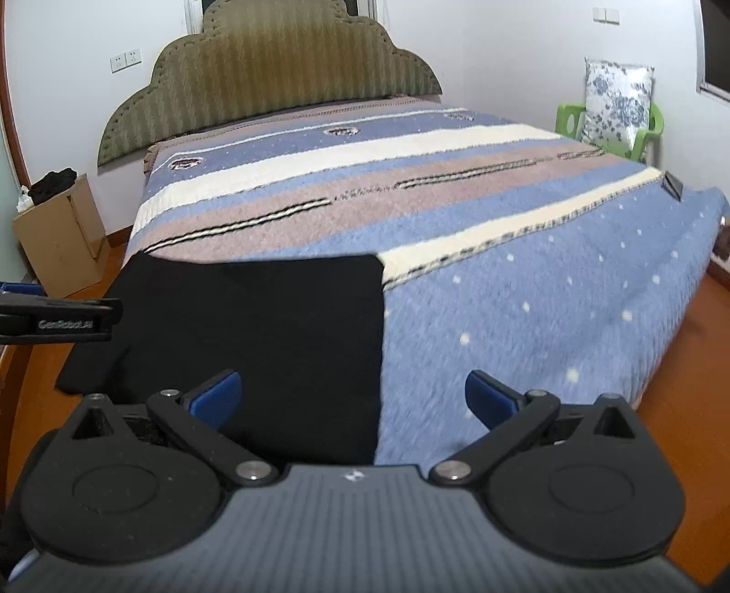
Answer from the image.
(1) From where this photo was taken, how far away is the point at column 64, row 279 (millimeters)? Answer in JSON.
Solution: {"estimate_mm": 1227}
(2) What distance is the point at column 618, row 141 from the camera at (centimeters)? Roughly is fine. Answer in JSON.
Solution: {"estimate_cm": 113}
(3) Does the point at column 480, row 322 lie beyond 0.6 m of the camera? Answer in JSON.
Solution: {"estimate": false}
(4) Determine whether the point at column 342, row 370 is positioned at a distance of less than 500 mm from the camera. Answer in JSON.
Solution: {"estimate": true}
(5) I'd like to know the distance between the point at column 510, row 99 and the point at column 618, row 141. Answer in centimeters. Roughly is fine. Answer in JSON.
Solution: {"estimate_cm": 94}
